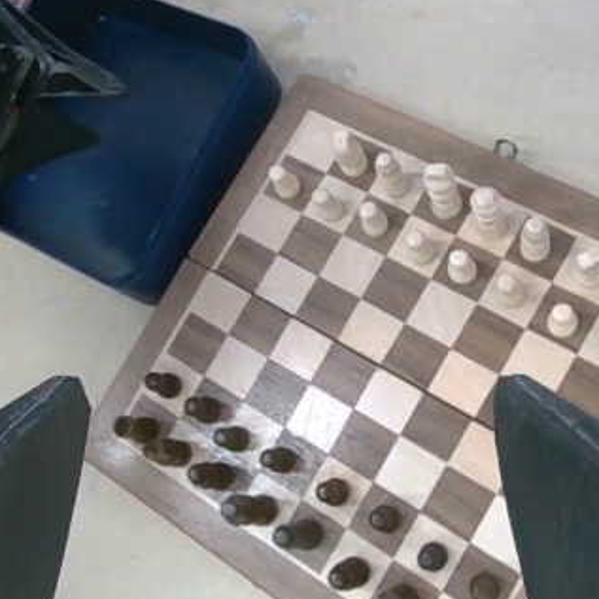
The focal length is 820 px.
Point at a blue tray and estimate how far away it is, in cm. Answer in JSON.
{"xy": [112, 208], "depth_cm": 58.4}
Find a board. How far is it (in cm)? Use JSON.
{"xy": [350, 352], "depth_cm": 48.7}
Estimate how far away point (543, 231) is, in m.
0.43
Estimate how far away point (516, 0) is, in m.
0.54
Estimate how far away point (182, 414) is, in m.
0.51
